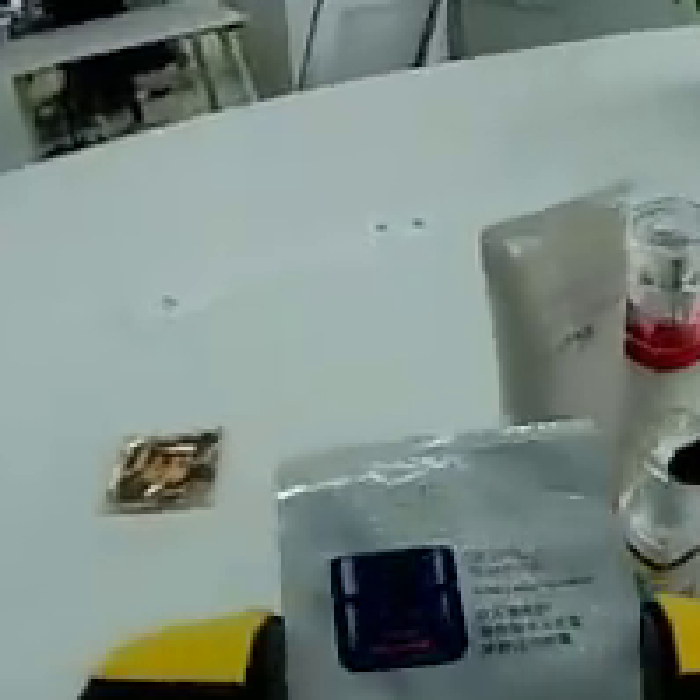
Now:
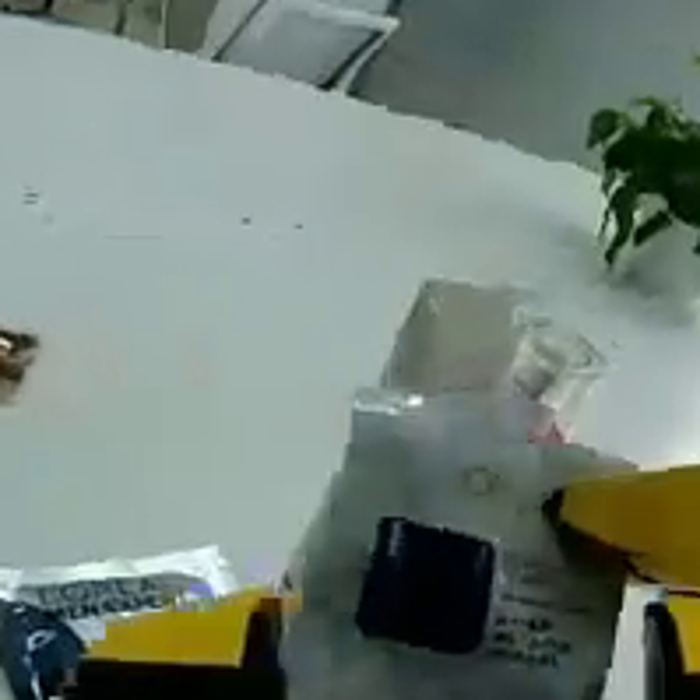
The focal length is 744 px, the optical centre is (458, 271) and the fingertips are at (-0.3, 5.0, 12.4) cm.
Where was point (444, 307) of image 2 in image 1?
[535, 242]
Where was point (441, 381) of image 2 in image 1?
[550, 325]
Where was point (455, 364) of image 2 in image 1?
[560, 298]
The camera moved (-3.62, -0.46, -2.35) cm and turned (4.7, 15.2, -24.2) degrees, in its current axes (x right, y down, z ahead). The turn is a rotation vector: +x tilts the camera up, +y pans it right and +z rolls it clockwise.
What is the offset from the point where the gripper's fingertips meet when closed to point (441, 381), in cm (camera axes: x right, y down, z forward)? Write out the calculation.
Same point in image 1: (550, 325)
Lens distortion: small
With the camera's turn undone = (550, 325) rotated by (-4.7, -15.2, 24.2) degrees = (313, 378)
Parallax in x = 313 - 441 = -128 px
Pixels from centre = 313 - 458 = -145 px
Depth = (focal length * move right - pixels from centre * move ahead) / parallax = (744 * (-3.62) - (-145) * (-2.35)) / (-128) = (-2693.28 - 340.75) / (-128) = -3034.03 / (-128) = 23.7 cm
Right of the camera = (x - centre x) * depth / focal length = (441 - 458) * 23.7 / 744 = -0.5 cm
Down from the camera = (y - centre y) * depth / focal length = (381 - 271) * 23.7 / 744 = 3.5 cm
From the fingertips = (right, down, depth) - fingertips = (-0.5, 3.5, 23.7) - (-0.3, 5.0, 12.4) = (-0.2, -1.5, 11.3) cm
Would closing now pinch that exact spot? no
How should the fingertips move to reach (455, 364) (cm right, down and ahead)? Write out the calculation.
Same point in image 1: (560, 298)
Lens distortion: small
With the camera's turn undone = (560, 298) rotated by (-4.7, -15.2, 24.2) degrees = (334, 356)
Parallax in x = 334 - 455 = -121 px
Pixels from centre = 334 - 458 = -124 px
Depth = (focal length * move right - pixels from centre * move ahead) / parallax = (744 * (-3.62) - (-124) * (-2.35)) / (-121) = (-2693.28 - 291.4) / (-121) = -2984.68 / (-121) = 24.7 cm
Right of the camera = (x - centre x) * depth / focal length = (455 - 458) * 24.7 / 744 = -0.1 cm
Down from the camera = (y - centre y) * depth / focal length = (364 - 271) * 24.7 / 744 = 3.1 cm
From the fingertips = (right, down, depth) - fingertips = (-0.1, 3.1, 24.7) - (-0.3, 5.0, 12.4) = (0.2, -1.9, 12.3) cm
Would closing now pinch that exact spot? no
